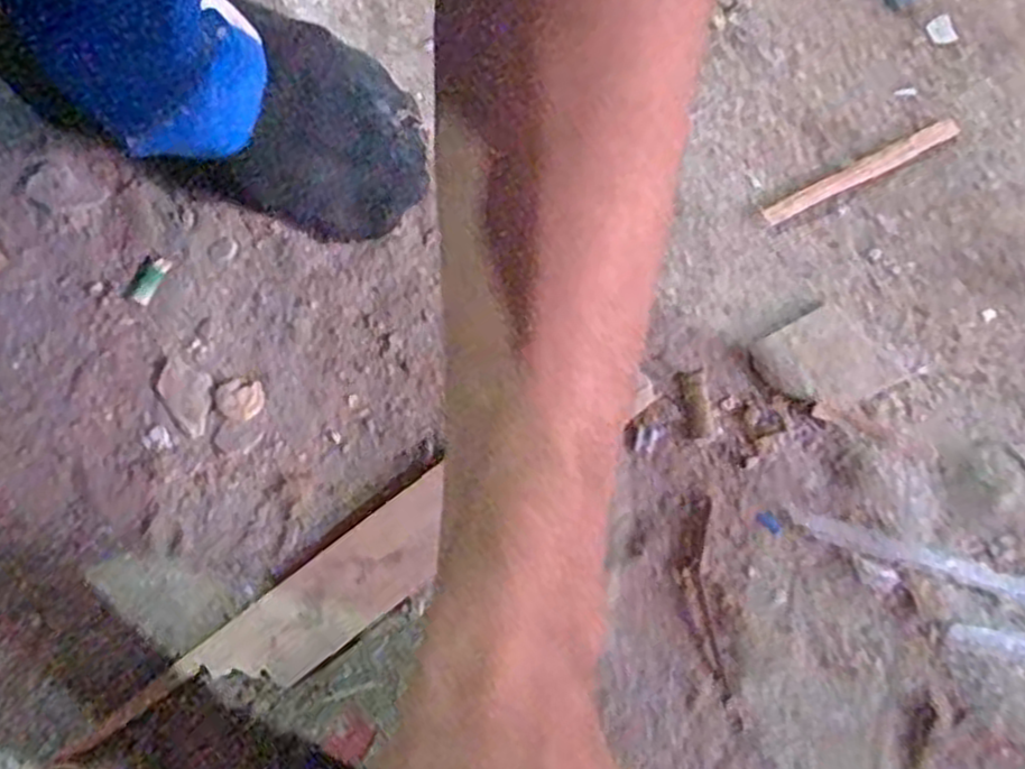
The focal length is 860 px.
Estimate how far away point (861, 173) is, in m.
0.424
